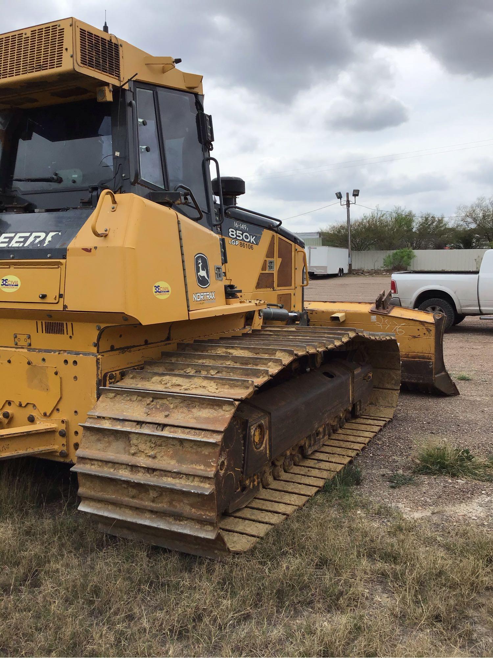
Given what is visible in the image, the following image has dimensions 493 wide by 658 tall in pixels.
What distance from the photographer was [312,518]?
140 inches

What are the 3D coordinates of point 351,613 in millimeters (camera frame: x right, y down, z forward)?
(503, 1361, 2660)

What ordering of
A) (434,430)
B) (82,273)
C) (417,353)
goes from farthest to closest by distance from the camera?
(417,353) > (434,430) > (82,273)

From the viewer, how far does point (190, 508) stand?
280 centimetres

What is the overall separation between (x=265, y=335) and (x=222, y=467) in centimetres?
170

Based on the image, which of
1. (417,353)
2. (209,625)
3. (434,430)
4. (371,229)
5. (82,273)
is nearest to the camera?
(209,625)

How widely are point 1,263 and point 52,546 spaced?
1775mm

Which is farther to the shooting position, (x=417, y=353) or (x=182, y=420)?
(x=417, y=353)

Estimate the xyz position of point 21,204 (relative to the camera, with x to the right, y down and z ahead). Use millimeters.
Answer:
(-1643, -912, 4055)

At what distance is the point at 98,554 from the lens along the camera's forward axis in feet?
10.3

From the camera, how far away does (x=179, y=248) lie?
3.62m

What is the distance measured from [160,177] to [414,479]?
3.07 meters

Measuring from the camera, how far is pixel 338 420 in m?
5.54

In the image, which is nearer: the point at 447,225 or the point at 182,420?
the point at 182,420

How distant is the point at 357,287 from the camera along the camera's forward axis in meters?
28.2

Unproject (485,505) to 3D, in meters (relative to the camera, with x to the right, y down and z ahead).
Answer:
(1.71, 1.26, 3.98)

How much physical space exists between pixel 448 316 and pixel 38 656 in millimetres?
12524

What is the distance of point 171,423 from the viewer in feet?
9.62

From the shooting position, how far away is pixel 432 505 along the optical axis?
13.1ft

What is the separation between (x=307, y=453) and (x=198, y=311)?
66.1 inches

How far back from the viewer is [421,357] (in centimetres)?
708

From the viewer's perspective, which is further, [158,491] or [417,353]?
[417,353]

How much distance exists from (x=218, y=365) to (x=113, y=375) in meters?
0.69
